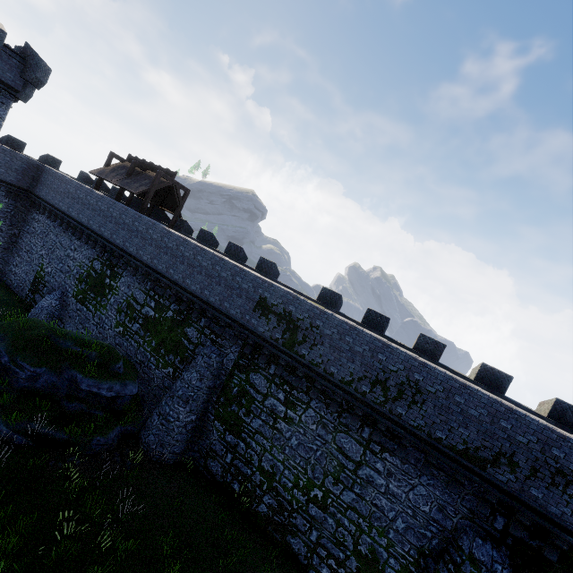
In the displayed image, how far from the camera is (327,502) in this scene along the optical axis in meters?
12.2

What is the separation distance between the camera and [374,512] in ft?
37.7

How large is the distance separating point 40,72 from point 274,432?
93.0ft

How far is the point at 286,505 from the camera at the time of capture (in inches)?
507

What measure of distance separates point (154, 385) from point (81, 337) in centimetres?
467

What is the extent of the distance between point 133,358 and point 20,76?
68.6 ft

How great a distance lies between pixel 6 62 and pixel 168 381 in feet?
77.2

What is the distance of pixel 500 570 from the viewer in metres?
9.27

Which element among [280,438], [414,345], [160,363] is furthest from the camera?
[160,363]

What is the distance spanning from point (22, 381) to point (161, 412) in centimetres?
604

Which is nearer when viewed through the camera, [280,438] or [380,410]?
[380,410]

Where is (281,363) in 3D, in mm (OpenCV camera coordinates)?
(-234, 3675, 13594)

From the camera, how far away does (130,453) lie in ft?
41.9

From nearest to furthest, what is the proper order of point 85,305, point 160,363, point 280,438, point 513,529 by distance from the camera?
point 513,529 → point 280,438 → point 160,363 → point 85,305

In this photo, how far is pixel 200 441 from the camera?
15.0m

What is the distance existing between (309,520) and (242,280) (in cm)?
1125

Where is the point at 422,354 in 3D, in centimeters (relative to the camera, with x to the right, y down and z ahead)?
(698, 353, 1475)

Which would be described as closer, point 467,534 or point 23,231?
point 467,534

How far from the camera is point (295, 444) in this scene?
1312 cm

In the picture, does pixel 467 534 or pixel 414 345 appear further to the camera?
pixel 414 345

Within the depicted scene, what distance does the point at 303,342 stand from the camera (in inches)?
519

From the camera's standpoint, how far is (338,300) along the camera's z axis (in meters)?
17.1

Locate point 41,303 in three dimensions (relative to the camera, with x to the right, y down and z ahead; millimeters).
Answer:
(-17908, 1211, 20953)
